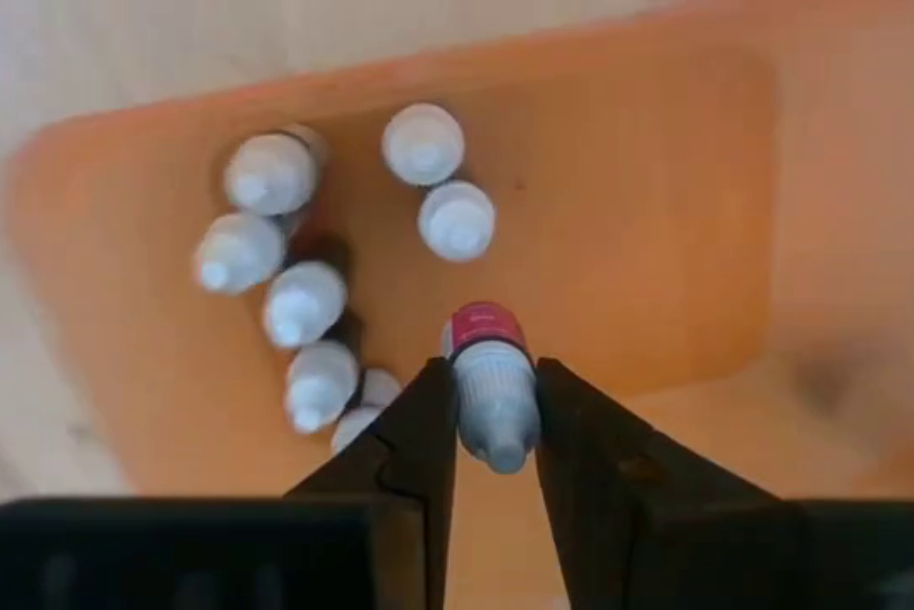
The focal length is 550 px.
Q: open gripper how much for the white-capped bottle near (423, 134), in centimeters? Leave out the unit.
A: 1.8
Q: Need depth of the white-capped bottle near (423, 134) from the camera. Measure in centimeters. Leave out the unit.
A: 11.8
